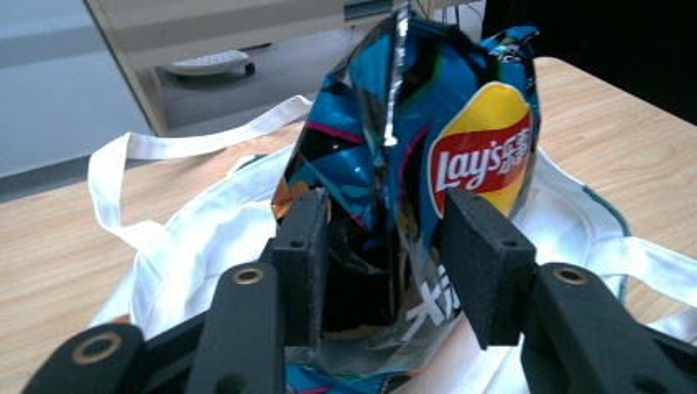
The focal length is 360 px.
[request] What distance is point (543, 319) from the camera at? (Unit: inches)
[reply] Close to 2.5 inches.
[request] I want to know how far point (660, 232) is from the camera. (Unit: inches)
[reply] That's 12.4 inches.
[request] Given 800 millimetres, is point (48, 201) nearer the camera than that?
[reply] Yes.
